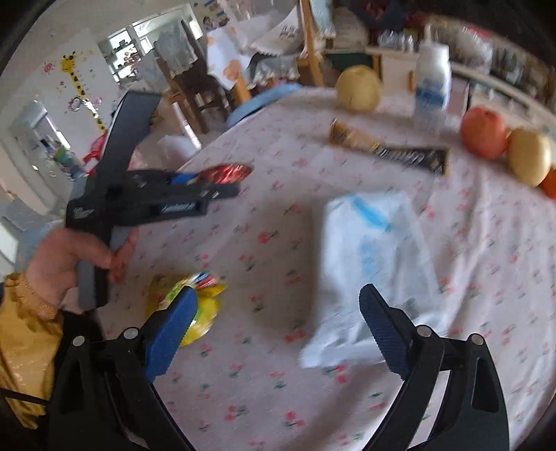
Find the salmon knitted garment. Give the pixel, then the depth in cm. No salmon knitted garment in view, so I can't say.
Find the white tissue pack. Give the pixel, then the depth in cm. x=375, y=257, 15.0cm
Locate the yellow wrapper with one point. x=205, y=315
